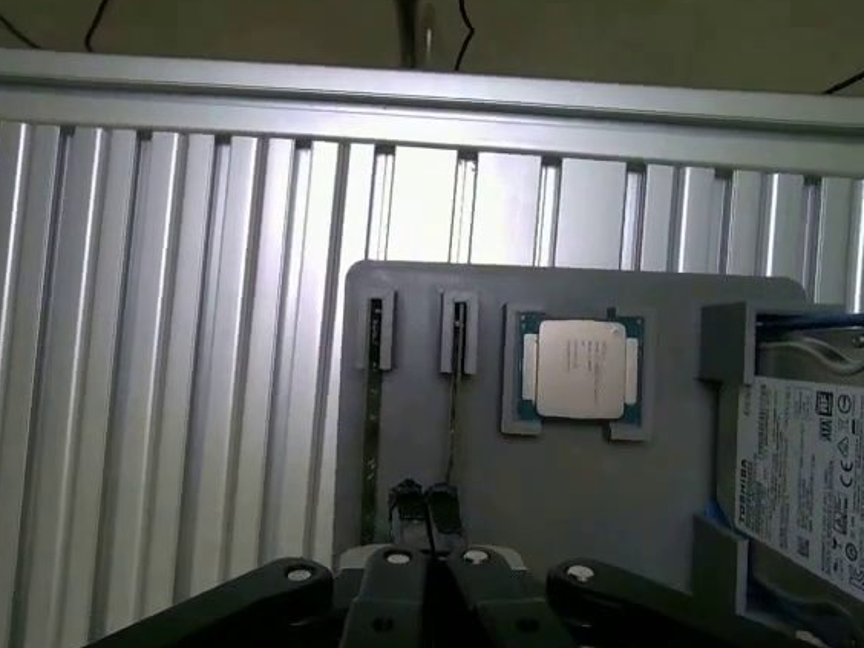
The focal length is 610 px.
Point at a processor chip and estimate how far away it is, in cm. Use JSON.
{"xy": [582, 382], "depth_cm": 25.5}
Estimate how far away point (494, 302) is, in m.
0.272
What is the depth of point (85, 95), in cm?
30.5
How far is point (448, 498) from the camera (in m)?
0.146
